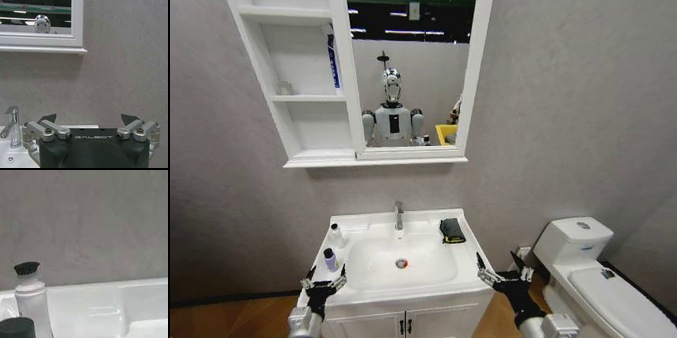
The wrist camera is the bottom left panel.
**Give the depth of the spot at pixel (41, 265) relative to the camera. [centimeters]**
56.2 cm or so.

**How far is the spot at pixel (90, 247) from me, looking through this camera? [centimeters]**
That's 55.8 cm.

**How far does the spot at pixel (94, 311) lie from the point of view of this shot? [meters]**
About 0.528 m.

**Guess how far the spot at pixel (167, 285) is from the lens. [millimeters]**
That's 547 mm.

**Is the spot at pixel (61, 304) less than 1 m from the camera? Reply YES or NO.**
YES

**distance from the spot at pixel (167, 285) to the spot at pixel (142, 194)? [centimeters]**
Around 15.2 cm, point to point.

